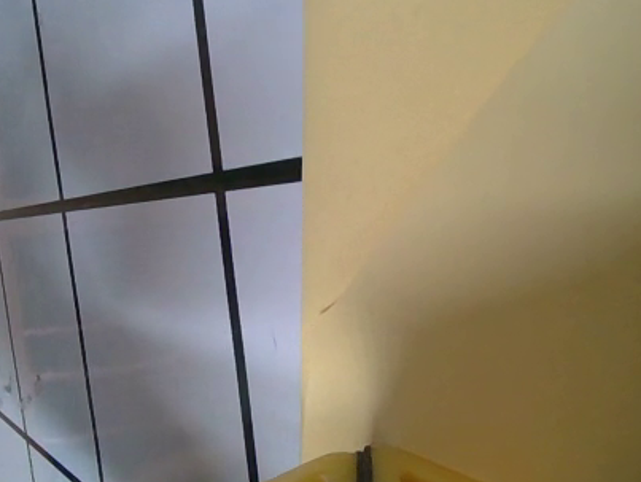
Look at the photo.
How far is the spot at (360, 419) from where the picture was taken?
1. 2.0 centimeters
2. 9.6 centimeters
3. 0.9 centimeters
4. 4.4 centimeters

2

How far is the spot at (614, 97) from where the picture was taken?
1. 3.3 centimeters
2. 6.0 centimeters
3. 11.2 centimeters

2

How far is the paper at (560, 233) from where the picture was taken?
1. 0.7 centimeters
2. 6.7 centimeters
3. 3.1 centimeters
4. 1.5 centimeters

2

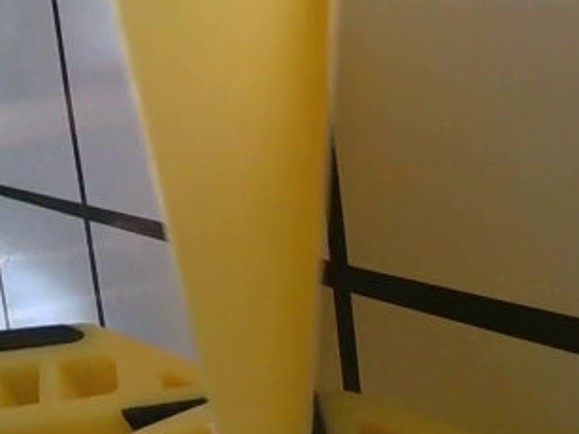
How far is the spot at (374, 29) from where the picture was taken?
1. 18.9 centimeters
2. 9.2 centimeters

2

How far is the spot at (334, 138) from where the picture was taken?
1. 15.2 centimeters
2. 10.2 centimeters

2

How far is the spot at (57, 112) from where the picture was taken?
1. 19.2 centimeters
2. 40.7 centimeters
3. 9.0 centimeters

1

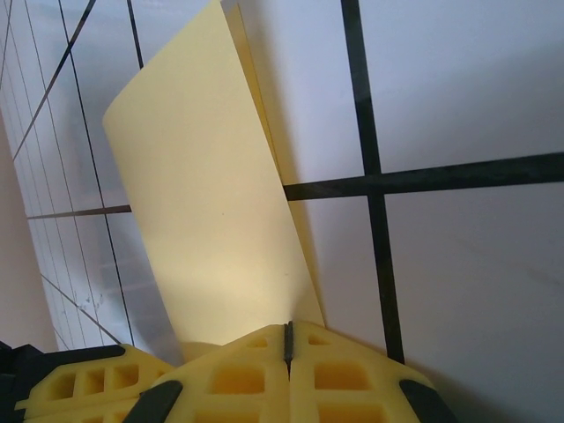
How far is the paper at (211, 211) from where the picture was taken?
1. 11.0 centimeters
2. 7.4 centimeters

1

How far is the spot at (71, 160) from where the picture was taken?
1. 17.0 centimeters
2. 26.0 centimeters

2

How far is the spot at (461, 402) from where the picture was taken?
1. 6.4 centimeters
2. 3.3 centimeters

1

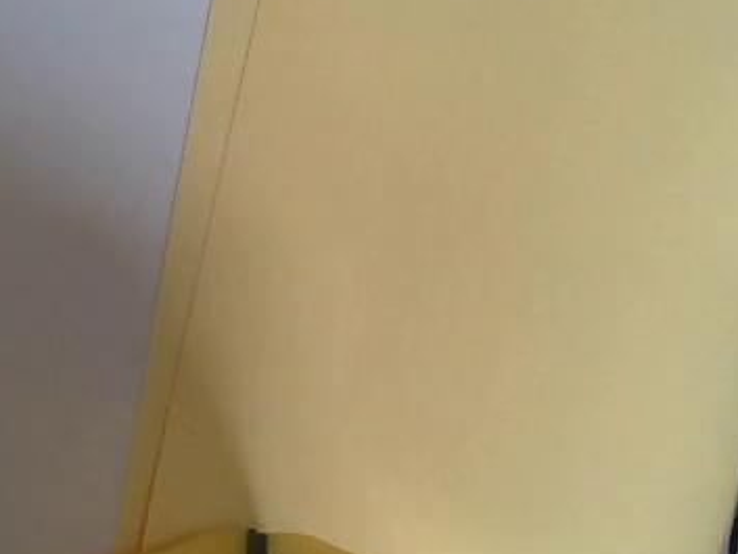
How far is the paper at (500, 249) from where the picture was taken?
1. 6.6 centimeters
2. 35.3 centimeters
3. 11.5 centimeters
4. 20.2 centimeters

3

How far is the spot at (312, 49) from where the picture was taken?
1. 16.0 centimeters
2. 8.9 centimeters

2

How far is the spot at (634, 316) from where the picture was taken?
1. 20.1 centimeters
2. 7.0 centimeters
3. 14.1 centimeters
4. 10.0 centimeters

3

